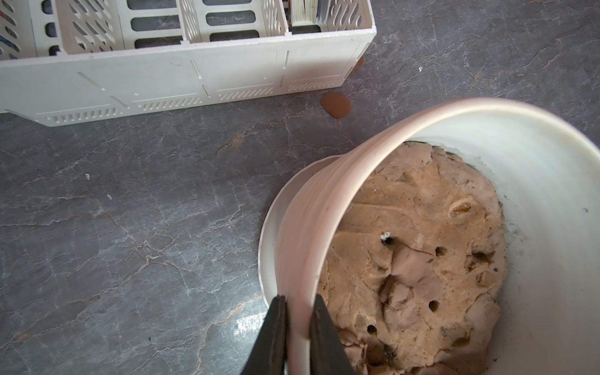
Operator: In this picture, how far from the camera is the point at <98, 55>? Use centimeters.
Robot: 14.8
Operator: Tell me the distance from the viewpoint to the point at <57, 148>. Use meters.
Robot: 0.214
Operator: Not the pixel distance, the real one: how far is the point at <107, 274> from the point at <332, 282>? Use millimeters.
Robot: 234
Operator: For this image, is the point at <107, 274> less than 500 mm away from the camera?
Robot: yes
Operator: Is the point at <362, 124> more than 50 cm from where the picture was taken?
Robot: no
